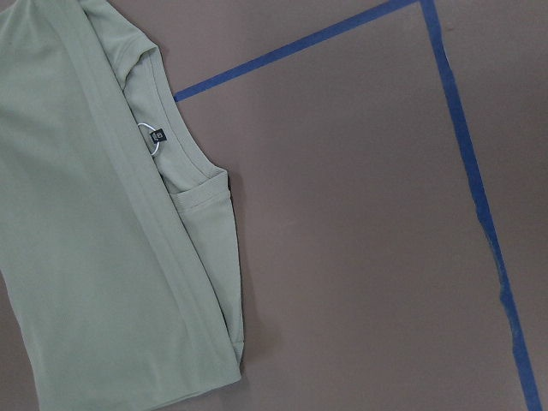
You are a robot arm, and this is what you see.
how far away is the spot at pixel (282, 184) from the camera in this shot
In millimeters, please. Maybe 373 mm.
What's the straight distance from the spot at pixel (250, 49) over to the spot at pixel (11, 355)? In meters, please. My estimate is 0.493 m.
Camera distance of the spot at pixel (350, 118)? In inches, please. The camera is 13.8 in from the spot at pixel (350, 118).
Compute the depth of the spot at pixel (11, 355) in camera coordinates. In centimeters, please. 51.6 cm or so.
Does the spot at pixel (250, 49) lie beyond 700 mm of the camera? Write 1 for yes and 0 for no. 0
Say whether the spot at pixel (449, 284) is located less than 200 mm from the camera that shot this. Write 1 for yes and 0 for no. 0
